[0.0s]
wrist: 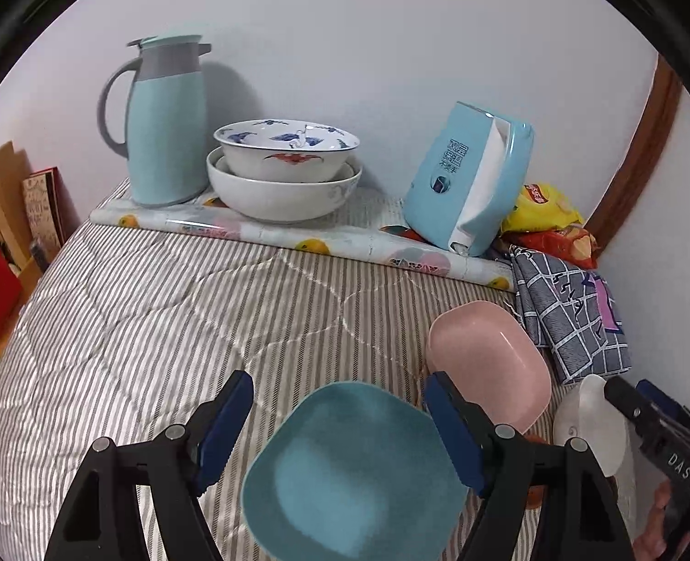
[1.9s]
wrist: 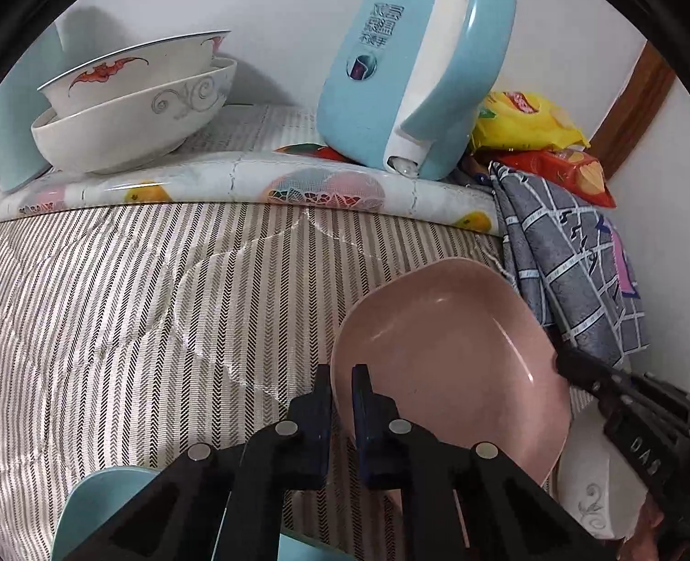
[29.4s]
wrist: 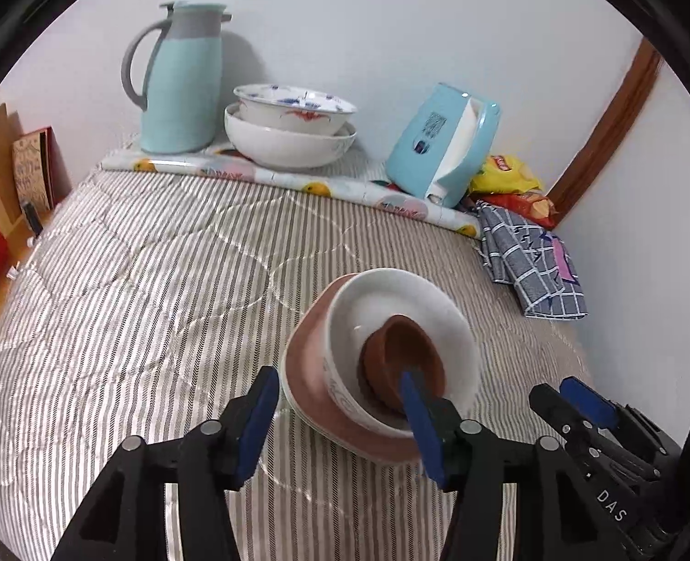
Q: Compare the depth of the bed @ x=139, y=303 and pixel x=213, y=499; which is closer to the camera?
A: pixel x=213, y=499
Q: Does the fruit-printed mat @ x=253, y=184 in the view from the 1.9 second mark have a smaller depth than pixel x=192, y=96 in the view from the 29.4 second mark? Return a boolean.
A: True
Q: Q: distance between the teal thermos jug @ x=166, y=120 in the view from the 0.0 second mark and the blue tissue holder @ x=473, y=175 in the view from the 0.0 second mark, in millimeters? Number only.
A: 374
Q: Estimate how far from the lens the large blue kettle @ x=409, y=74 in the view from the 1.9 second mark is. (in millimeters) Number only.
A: 150
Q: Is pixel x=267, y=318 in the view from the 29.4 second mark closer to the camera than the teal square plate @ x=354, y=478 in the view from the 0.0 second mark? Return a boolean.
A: False
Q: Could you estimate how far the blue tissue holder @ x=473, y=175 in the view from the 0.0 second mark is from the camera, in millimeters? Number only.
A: 293
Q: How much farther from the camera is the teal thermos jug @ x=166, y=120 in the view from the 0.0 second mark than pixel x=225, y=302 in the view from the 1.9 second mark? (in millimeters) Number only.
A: 111
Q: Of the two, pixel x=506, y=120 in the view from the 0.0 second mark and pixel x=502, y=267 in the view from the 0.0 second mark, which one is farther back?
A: pixel x=502, y=267 in the view from the 0.0 second mark
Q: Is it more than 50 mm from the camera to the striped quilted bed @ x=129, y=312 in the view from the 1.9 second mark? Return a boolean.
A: True
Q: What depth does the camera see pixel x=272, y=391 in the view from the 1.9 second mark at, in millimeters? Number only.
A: 123
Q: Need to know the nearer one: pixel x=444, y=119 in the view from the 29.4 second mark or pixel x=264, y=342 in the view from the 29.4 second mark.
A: pixel x=264, y=342 in the view from the 29.4 second mark
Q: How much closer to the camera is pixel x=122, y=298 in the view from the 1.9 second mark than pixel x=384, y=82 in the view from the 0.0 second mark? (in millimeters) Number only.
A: 218
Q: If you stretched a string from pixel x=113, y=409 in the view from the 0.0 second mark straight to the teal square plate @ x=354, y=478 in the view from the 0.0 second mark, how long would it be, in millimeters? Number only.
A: 200
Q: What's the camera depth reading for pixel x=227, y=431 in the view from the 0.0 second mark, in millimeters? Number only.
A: 78
